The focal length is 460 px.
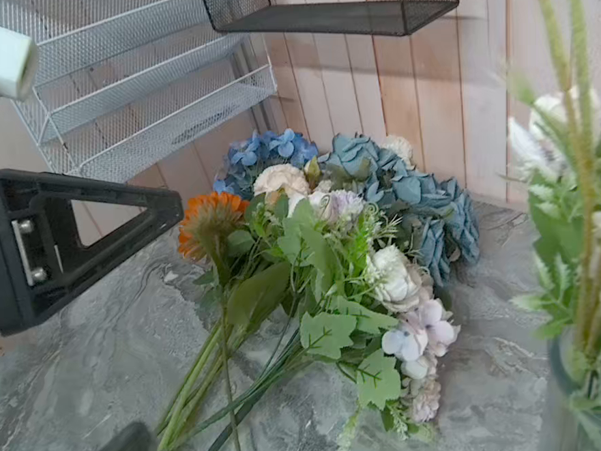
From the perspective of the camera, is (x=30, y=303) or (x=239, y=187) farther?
(x=239, y=187)

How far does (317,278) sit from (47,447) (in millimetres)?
321

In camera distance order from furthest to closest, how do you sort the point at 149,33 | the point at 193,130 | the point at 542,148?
1. the point at 193,130
2. the point at 149,33
3. the point at 542,148

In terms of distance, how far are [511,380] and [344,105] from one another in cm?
49.3

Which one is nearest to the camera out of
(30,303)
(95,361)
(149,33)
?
(30,303)

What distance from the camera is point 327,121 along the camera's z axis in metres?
0.802

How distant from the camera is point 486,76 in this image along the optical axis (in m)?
0.544

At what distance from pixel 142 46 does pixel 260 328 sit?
0.423 meters

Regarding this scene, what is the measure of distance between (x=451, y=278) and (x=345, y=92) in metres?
0.359

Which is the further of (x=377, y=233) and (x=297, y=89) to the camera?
(x=297, y=89)

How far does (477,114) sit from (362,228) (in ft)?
0.915

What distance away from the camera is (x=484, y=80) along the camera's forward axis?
550 millimetres

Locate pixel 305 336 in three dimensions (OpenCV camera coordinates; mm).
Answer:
(8, 89, 413)

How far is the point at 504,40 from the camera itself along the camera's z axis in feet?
1.656

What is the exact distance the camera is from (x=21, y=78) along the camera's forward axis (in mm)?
271

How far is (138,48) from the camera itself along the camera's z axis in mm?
692

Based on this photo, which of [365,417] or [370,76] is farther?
[370,76]

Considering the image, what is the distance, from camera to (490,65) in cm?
53.5

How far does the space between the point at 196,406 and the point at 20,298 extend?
0.974 ft

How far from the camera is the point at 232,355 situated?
52.0cm

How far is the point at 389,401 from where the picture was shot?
0.385 m

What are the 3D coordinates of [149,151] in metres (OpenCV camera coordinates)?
(-0.203, -0.099, 0.672)

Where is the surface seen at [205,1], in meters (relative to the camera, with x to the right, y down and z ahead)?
(-0.124, -0.286, 0.626)
